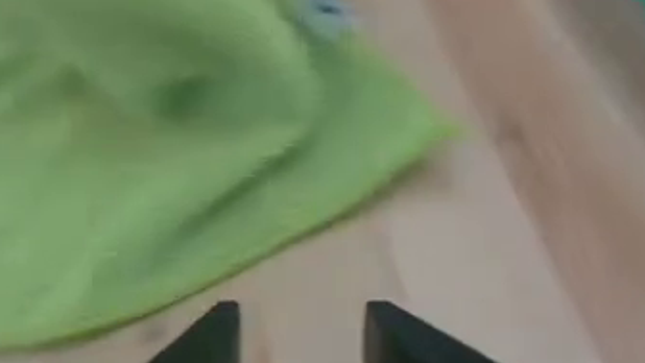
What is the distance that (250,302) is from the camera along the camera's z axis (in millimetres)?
194

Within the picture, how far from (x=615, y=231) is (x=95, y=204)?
6.81 inches

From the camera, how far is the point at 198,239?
20.9 centimetres

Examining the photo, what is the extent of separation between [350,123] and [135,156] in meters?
0.08

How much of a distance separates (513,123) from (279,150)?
0.267 feet

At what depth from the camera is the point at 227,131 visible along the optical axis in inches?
9.08

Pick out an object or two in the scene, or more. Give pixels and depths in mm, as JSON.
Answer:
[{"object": "lime green towel", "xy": [68, 156], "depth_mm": 239}]

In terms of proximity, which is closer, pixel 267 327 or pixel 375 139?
pixel 267 327

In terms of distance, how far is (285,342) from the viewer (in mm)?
184

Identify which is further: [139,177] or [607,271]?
[139,177]

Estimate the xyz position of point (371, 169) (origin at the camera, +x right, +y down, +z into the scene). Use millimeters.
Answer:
(16, -4, 221)

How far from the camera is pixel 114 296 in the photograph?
198mm

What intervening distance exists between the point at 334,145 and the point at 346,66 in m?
0.04

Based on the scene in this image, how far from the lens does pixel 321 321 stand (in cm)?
18.8

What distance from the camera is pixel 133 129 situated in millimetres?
243

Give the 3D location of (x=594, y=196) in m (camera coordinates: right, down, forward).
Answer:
(0.084, 0.005, 0.206)

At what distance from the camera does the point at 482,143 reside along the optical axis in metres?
0.22

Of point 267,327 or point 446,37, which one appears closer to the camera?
point 267,327
